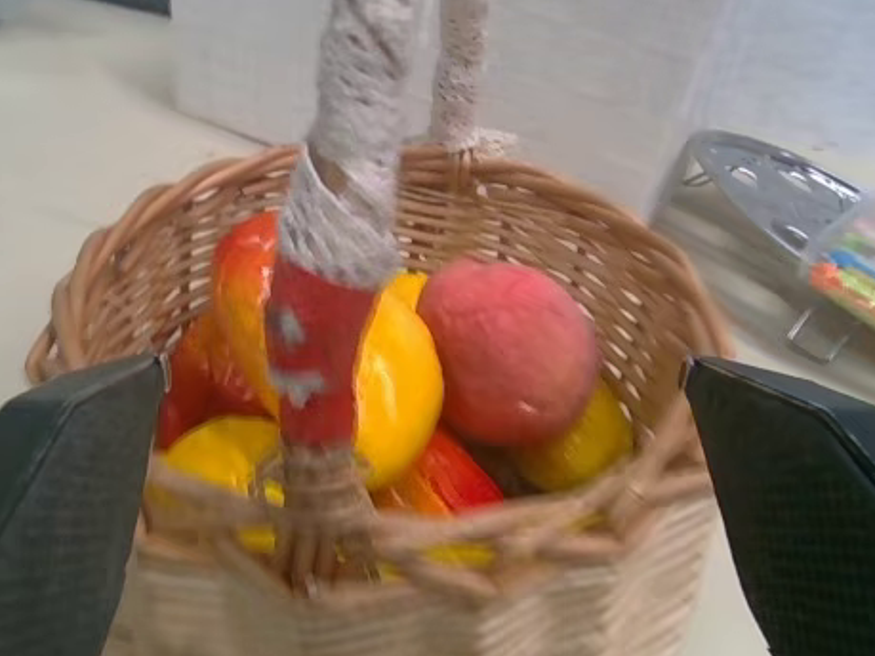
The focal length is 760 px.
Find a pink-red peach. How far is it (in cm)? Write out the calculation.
Pixel: (515, 338)
Edges: (492, 264), (535, 440)
Size in the image = √((535 - 492)² + (440 - 264)²) = 181 px
True size ≈ 5.6 cm
Depth = focal length × true size / size in the image = 760 × 5.6 / 181 = 23.5 cm
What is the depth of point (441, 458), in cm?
21.9
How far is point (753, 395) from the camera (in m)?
0.084
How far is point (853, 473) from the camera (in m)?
0.068
